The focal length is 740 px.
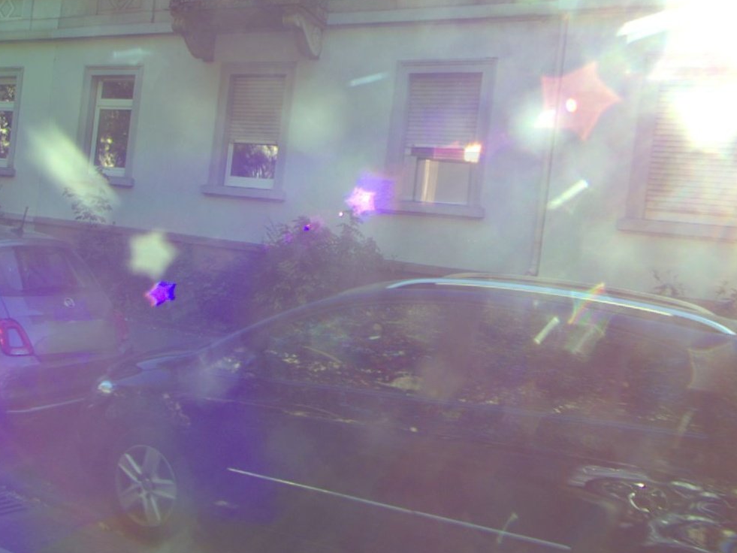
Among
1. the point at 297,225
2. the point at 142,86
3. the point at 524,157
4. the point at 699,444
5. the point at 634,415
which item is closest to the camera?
the point at 699,444

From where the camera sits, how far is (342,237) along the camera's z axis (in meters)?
10.5

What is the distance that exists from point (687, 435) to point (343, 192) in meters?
7.92

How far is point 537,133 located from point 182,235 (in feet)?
17.9

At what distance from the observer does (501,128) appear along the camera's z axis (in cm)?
996

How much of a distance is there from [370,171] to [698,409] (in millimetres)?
7676

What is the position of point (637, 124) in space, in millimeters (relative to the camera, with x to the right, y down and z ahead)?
(3052, -1718, 9304)

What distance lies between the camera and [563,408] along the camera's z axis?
3.41m

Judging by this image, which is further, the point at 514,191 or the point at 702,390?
the point at 514,191

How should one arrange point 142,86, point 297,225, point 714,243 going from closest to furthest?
point 714,243, point 297,225, point 142,86

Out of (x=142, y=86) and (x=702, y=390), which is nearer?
(x=702, y=390)

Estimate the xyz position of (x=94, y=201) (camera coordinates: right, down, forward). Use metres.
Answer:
(-4.50, -1.18, 11.59)

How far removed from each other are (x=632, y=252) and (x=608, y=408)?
20.9 feet

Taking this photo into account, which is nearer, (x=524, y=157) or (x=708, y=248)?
(x=708, y=248)

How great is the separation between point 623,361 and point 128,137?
12816 mm

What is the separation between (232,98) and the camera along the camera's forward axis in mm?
11510

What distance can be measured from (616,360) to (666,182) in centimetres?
656

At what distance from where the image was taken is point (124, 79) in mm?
12354

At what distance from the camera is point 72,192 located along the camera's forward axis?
40.4 feet

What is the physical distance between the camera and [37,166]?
12862 mm

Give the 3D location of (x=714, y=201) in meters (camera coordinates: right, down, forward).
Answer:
(3.80, -0.82, 9.15)

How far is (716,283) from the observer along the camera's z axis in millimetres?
9003

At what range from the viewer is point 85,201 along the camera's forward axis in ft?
40.6
